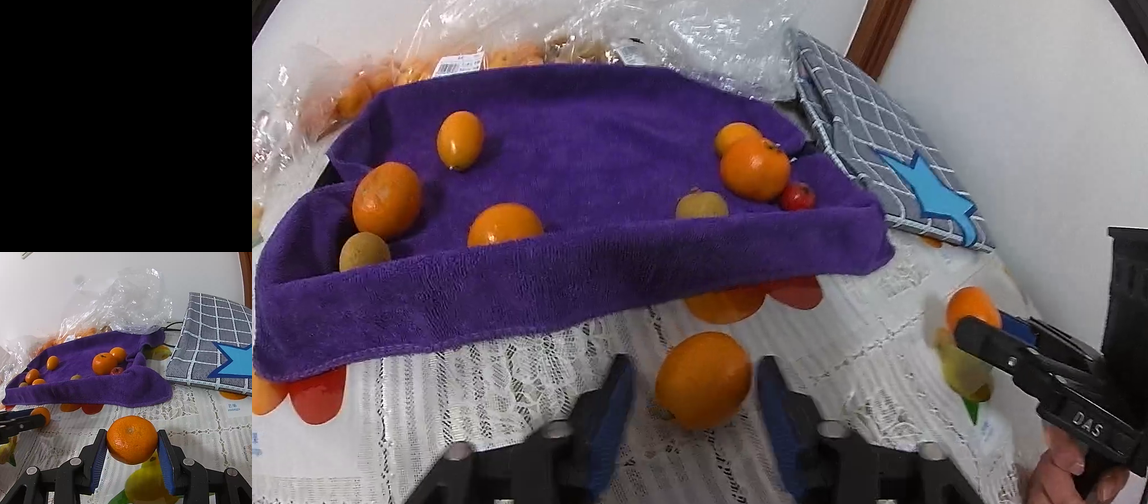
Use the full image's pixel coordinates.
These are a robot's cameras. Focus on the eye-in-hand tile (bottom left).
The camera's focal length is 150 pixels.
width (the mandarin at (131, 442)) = 4 centimetres.
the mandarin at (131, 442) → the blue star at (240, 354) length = 23 centimetres.
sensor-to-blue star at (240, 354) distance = 19 centimetres.
